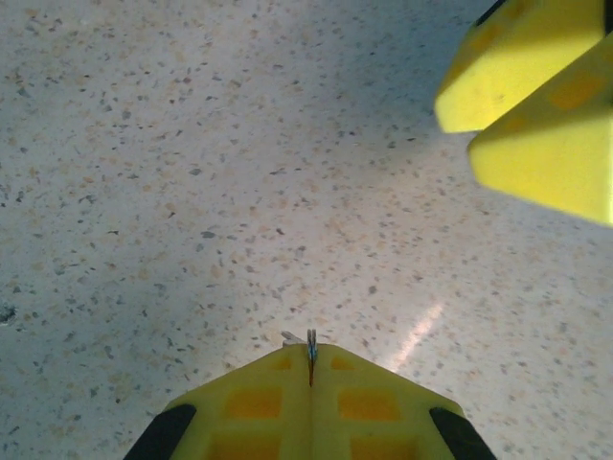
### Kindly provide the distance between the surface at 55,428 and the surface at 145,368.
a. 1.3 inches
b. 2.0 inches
a.

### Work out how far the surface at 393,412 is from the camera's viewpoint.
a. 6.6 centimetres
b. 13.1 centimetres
a.

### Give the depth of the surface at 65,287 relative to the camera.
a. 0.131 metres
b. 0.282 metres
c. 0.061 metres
a.

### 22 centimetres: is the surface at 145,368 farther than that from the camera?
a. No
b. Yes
a.

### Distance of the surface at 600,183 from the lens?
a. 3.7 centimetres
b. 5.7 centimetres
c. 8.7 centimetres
c.

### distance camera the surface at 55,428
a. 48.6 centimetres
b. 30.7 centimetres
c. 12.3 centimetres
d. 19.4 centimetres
c.

